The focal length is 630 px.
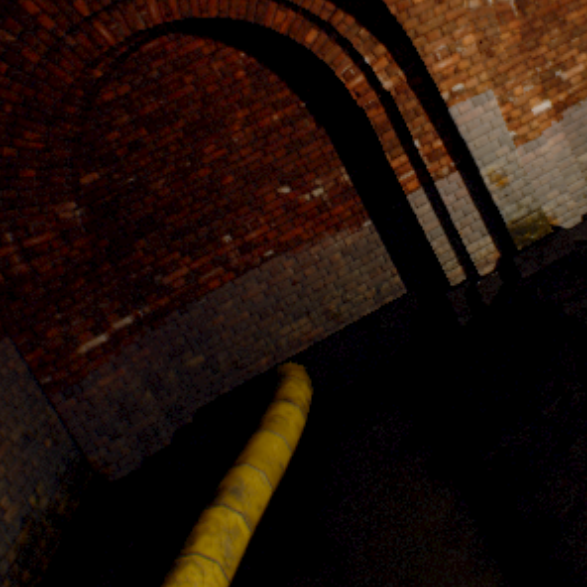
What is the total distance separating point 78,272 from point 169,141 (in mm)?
1553

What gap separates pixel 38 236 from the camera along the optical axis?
6.24 meters

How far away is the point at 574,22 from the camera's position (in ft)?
20.3

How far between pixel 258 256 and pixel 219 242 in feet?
1.45

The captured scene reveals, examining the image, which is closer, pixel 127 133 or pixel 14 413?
pixel 14 413

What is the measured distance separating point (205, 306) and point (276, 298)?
29.6 inches

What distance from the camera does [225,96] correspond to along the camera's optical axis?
6544 mm

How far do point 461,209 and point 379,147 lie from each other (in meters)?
1.05

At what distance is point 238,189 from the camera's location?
22.3 ft

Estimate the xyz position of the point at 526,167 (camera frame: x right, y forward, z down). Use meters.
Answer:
(2.38, 6.10, -1.29)

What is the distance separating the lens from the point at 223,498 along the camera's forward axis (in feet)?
16.5

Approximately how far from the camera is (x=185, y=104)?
258 inches

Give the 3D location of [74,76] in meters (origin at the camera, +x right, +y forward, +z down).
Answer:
(-1.97, 5.90, -2.02)

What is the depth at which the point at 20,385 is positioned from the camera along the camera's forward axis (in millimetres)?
6186

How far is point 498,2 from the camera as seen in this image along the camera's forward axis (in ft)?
19.0

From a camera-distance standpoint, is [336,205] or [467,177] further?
[336,205]

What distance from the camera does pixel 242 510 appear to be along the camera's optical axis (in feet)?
16.3

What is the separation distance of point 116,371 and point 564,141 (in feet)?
16.6

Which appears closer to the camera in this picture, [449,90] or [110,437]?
[449,90]

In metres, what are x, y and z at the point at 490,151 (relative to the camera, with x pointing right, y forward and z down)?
(1.92, 5.83, -1.38)

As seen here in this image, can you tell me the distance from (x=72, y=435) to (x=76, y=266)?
1.58 meters
